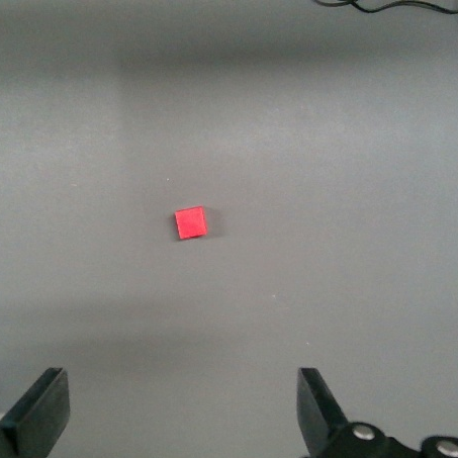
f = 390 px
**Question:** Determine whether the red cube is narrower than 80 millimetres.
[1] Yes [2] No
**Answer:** 1

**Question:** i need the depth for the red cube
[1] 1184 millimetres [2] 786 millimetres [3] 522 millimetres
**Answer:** 3

